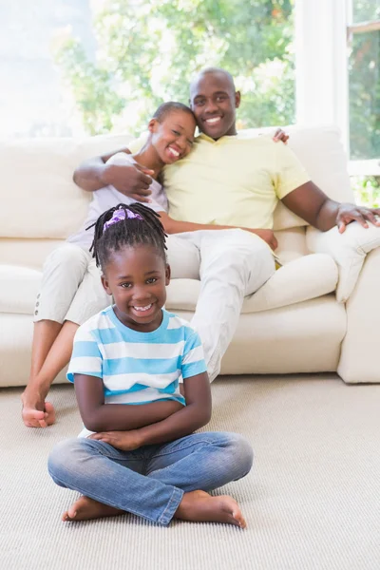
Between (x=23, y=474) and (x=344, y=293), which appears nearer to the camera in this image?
(x=23, y=474)

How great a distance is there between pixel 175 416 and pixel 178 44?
284cm

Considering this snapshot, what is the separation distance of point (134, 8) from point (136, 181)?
1863 mm

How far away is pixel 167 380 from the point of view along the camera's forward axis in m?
1.51

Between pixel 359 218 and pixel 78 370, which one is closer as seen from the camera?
pixel 78 370

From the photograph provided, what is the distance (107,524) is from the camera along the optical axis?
1.39 m

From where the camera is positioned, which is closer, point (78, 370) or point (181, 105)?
point (78, 370)

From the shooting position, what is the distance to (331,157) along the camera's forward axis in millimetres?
2730

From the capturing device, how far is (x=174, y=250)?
91.0 inches

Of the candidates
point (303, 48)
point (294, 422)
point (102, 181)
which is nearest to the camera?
point (294, 422)

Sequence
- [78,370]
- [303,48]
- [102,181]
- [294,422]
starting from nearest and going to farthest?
[78,370], [294,422], [102,181], [303,48]

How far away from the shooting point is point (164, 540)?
4.31 feet

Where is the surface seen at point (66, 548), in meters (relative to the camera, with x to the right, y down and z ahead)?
(-0.22, 0.46, 1.29)

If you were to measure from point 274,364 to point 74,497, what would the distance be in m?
0.96

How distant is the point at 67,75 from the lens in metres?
3.87

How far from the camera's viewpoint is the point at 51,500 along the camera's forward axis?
1514 mm

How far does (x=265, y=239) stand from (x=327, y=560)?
54.2 inches

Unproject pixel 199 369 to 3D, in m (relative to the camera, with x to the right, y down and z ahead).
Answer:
(0.02, 0.17, 1.51)

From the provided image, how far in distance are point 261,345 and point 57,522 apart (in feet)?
3.37

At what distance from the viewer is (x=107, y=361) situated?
149cm

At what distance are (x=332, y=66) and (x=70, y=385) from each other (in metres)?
2.16

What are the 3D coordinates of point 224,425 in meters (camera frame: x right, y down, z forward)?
(0.09, 0.37, 1.97)

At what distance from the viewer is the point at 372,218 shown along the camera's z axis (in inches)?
90.7
